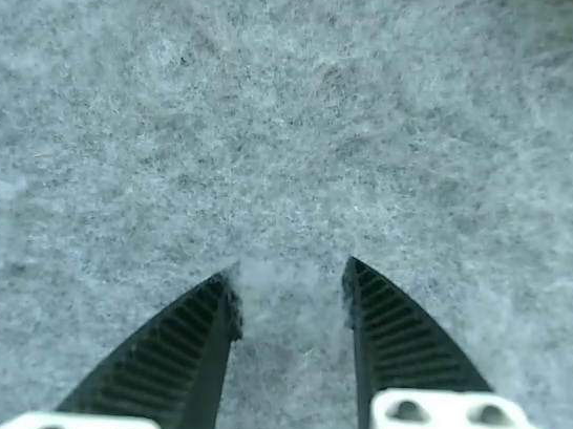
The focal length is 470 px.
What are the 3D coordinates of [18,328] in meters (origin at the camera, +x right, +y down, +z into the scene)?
(-0.076, 0.032, 0.133)

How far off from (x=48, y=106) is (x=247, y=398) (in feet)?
0.327

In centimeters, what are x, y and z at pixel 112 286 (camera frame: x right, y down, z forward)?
(-4.9, 2.0, 13.3)

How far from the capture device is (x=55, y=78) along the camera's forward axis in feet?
0.440

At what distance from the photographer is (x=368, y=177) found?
13.2cm

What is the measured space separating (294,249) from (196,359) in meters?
0.046

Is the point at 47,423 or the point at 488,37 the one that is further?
the point at 488,37

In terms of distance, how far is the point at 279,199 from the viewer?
0.434 ft

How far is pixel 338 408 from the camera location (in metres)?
0.131

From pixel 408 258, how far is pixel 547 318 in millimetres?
39

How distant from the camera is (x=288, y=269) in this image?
13.2cm

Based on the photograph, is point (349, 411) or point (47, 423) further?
point (349, 411)

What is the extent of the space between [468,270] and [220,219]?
6.9cm

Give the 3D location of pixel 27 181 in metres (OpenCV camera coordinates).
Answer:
(-0.074, -0.009, 0.134)

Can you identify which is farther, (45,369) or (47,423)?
(45,369)

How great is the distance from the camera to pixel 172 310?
0.351 feet

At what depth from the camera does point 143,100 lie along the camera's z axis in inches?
5.25

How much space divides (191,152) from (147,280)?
0.038m

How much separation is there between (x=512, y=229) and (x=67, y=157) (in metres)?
0.125

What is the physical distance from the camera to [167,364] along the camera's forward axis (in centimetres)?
9.1

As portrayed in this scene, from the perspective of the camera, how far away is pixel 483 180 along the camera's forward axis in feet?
0.430
